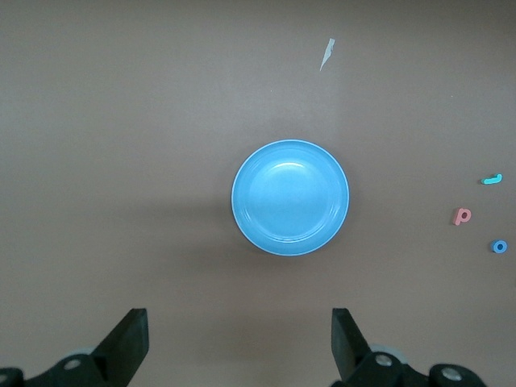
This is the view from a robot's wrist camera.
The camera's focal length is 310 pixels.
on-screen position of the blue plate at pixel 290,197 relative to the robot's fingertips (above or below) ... above
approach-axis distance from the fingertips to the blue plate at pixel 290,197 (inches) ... 15
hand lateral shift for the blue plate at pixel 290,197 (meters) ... 0.06 right
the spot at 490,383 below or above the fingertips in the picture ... below
